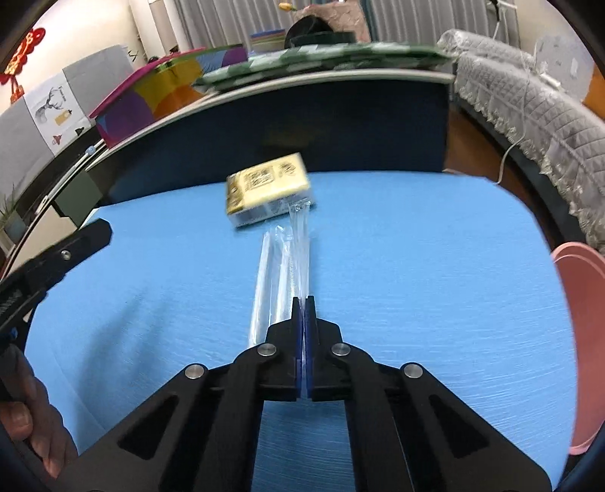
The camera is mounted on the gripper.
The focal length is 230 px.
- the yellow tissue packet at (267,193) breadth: 73 mm
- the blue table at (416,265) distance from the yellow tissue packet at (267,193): 125 mm
